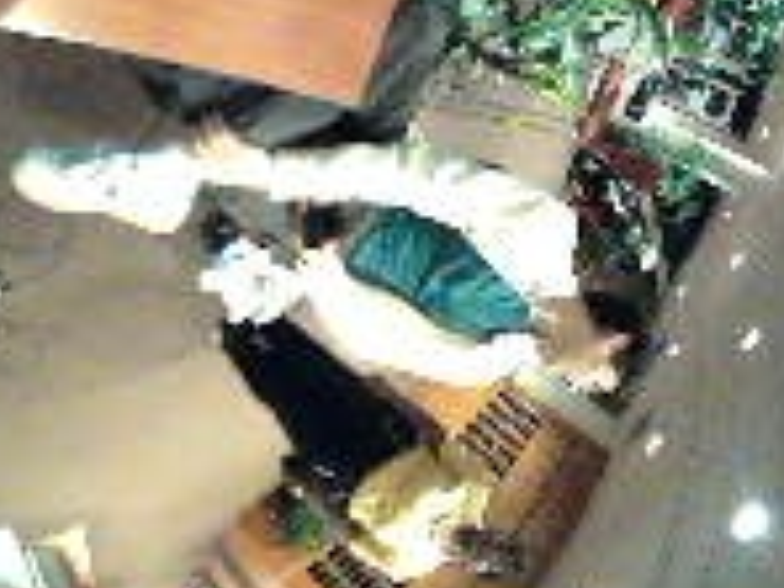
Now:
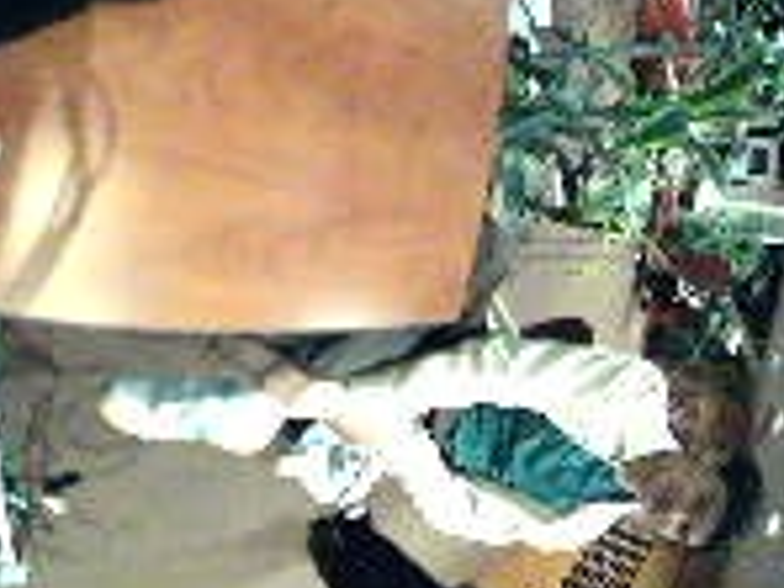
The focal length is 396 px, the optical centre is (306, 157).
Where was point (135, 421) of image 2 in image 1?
[48, 191]
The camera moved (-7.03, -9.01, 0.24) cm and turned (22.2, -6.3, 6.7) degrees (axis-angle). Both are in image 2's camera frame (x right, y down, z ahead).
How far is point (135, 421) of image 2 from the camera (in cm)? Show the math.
Same point in image 1: (48, 191)
Lens distortion: too large to triangulate
Depth by eye ~ 53.4 cm
